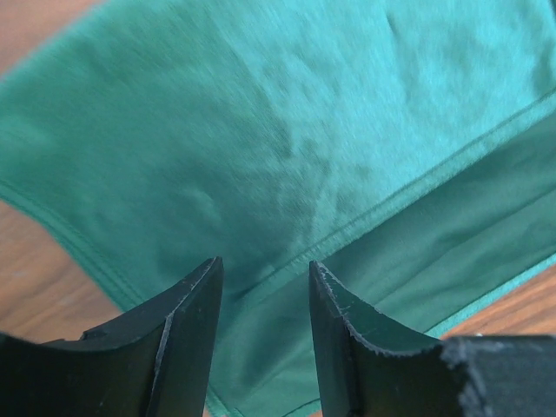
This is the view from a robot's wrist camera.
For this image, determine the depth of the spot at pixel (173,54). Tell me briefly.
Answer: The distance from the camera to the spot at pixel (173,54) is 13.9 centimetres.
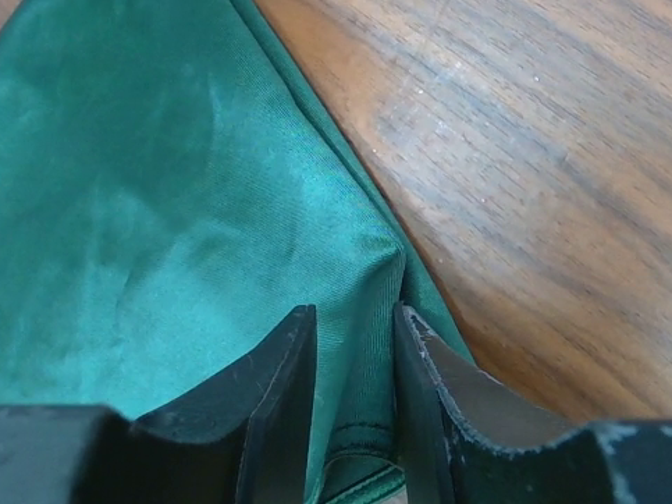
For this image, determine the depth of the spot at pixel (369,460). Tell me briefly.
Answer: The distance from the camera to the spot at pixel (369,460) is 16.3 centimetres.
